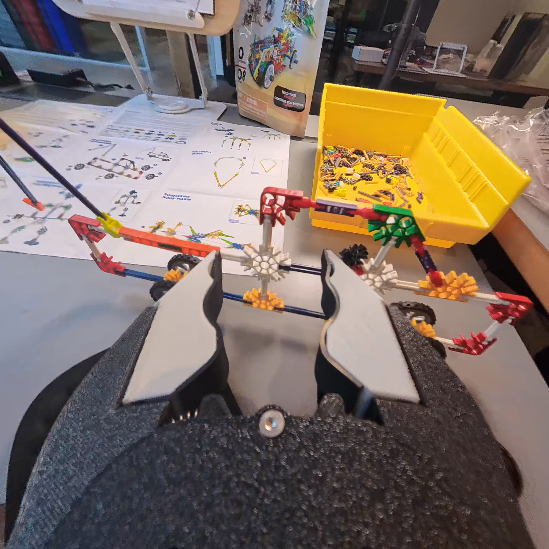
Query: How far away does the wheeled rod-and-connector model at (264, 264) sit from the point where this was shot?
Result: Around 163 mm.
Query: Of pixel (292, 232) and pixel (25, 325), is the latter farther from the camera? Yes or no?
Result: No.
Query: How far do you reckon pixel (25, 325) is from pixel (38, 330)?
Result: Around 14 mm.
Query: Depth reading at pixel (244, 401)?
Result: Around 177 mm.
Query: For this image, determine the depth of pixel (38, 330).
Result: Around 200 mm.
